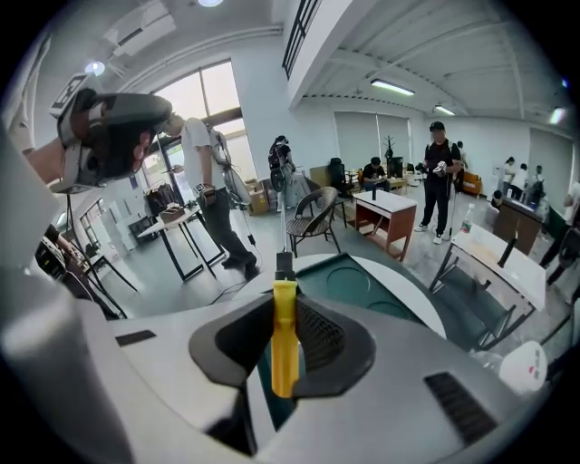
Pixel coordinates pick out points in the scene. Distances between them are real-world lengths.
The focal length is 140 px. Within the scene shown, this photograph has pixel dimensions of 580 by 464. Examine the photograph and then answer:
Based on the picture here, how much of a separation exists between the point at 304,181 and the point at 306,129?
2883 millimetres

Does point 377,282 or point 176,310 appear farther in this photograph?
point 176,310

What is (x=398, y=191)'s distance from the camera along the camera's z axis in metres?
3.582

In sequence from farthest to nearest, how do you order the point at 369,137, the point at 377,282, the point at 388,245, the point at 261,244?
the point at 369,137, the point at 261,244, the point at 388,245, the point at 377,282

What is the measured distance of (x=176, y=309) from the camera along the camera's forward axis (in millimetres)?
1092

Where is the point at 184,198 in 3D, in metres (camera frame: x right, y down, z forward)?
(-3.384, -0.995, 3.876)

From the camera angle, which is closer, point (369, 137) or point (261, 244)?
point (261, 244)

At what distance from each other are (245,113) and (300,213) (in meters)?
3.458

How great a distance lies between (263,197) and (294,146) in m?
1.732

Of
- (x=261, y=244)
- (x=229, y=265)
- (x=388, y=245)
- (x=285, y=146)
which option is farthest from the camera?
(x=285, y=146)

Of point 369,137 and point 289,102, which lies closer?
point 289,102

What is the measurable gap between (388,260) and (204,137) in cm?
208.2

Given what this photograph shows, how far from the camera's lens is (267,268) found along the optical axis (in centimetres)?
154.2

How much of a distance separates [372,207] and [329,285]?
139.9cm

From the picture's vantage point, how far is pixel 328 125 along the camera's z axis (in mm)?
3370

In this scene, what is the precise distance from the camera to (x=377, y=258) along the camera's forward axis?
1.272 metres

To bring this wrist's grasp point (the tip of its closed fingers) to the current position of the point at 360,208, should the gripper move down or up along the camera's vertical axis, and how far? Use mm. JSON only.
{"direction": "up", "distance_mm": 304}

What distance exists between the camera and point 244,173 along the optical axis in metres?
3.818

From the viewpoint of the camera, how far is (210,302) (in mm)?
1158

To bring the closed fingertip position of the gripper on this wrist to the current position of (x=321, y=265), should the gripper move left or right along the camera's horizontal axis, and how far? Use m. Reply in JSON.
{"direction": "right", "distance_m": 0.085}

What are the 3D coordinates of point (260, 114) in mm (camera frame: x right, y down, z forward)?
(-696, -3025, 3010)

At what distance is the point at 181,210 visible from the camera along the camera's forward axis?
125.6cm

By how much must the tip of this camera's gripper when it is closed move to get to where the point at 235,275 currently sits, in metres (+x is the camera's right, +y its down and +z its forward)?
(-0.586, 0.499, 1.370)

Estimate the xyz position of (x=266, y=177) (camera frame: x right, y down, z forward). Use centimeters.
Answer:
(-54.0, -138.7, 358.3)

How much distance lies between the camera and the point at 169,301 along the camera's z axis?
3.912 ft

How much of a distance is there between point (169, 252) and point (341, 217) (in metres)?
2.583

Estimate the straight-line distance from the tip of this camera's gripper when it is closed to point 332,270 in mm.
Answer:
214
